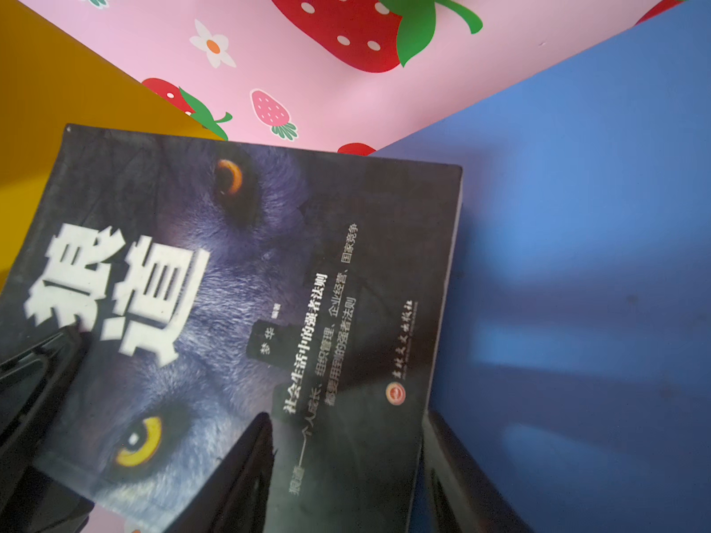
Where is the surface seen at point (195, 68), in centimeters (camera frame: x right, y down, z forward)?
(-24.4, -28.2, 44.0)

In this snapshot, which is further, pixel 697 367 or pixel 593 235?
pixel 593 235

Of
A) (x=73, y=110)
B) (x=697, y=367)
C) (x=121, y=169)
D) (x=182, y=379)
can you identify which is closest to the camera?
(x=697, y=367)

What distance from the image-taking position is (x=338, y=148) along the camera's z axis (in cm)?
51.0

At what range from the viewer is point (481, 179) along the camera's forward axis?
0.444ft

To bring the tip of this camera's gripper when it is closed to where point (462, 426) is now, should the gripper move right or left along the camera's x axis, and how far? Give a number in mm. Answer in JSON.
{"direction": "right", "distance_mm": 40}

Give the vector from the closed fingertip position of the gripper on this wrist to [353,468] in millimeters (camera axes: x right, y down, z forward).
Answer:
(3, 13, 3)

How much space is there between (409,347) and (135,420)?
0.368 feet

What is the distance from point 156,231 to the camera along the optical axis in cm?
13.5

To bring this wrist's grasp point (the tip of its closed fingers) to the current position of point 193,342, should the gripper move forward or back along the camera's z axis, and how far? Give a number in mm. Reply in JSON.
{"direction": "forward", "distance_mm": 25}

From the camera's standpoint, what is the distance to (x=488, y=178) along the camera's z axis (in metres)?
0.13

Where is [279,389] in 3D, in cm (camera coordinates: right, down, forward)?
(-2.8, 4.2, 10.8)

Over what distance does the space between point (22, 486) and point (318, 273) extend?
0.15m

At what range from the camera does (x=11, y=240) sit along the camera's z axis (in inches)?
7.62

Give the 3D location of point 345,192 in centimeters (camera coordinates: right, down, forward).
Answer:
(-0.4, -2.8, 12.0)

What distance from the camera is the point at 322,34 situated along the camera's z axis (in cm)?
34.1

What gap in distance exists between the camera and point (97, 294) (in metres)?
0.14

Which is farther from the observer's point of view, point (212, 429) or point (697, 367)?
point (212, 429)

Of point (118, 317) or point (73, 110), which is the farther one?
point (73, 110)

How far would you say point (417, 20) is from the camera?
29.8 cm

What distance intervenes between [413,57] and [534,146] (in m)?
0.27

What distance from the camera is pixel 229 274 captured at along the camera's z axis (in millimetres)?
123

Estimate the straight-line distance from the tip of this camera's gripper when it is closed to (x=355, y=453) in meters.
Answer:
0.01

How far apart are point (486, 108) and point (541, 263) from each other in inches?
3.39

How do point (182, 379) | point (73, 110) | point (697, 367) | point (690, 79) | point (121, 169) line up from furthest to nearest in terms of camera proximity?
1. point (73, 110)
2. point (121, 169)
3. point (182, 379)
4. point (690, 79)
5. point (697, 367)

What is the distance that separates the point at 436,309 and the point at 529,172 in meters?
0.07

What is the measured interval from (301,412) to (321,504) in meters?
0.03
